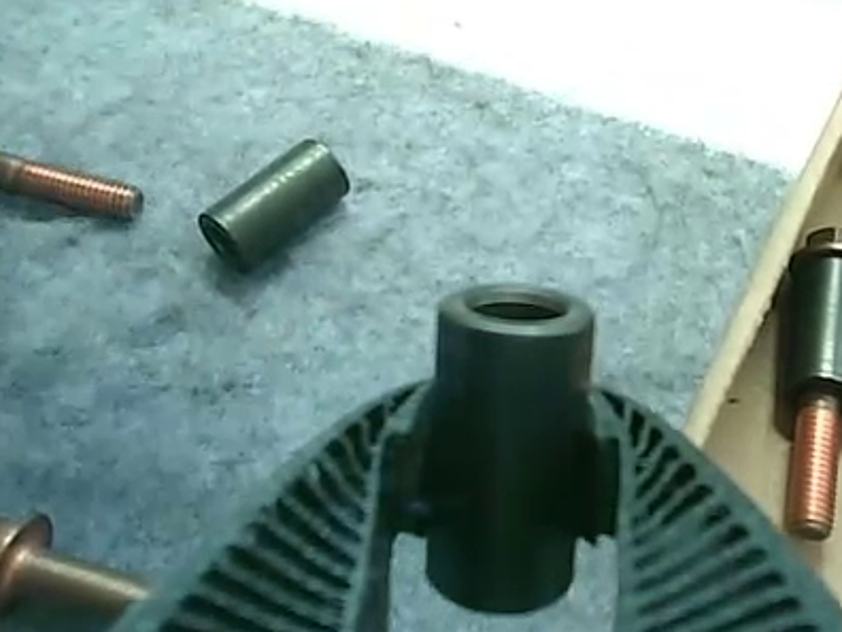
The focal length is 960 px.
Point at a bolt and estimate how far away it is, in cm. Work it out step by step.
Pixel: (7, 564)
Endpoints: (48, 517), (51, 598)
Apparent size = √((51 − 48)² + (598 − 517)²) = 81 px
Real size ≈ 1.6 cm
Depth = focal length × real size / apparent size = 960 × 1.6 / 81 = 19.0 cm
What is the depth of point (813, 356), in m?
0.216
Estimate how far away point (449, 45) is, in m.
0.291
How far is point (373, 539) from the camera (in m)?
0.096
